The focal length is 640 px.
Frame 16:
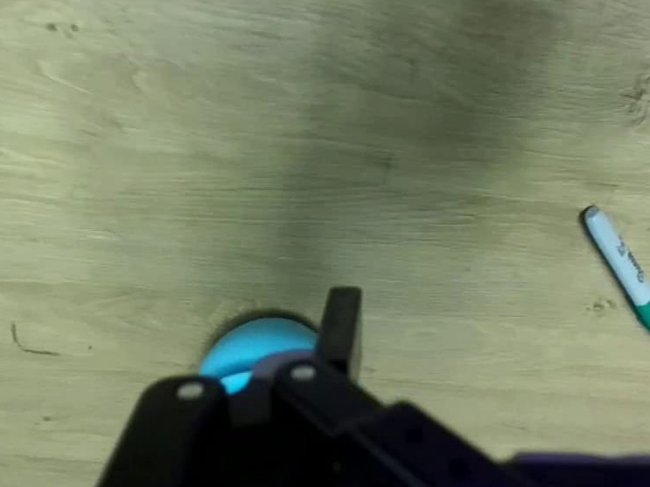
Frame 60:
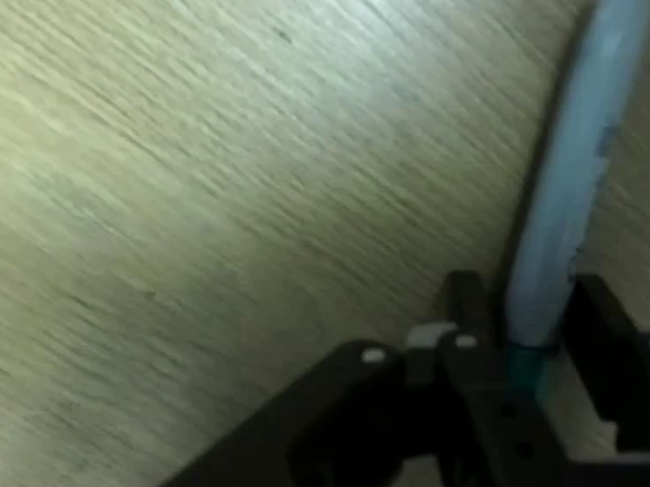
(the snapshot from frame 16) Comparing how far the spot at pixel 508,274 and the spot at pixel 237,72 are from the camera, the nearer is the spot at pixel 237,72.
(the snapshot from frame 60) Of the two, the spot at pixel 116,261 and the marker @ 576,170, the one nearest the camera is the marker @ 576,170.
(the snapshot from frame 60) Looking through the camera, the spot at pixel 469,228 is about 6.6 inches away.
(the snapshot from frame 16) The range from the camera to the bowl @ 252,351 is 17.1 inches.
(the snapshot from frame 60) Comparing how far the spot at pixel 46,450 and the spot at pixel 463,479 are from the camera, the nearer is the spot at pixel 463,479.
